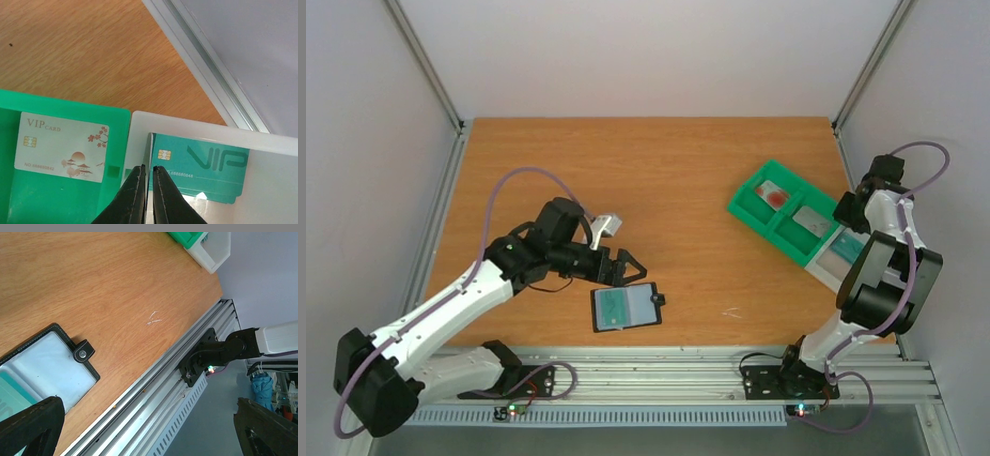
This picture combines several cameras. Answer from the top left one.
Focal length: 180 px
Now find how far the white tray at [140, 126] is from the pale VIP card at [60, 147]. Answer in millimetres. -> It comes to 101 mm.
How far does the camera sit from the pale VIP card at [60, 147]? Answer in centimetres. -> Looks like 16 cm.
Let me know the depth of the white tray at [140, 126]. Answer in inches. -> Roughly 4 in.
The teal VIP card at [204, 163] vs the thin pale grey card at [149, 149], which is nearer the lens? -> the thin pale grey card
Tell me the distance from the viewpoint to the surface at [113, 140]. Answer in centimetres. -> I'd estimate 10 cm.
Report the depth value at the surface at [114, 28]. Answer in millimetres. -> Estimated at 175 mm.
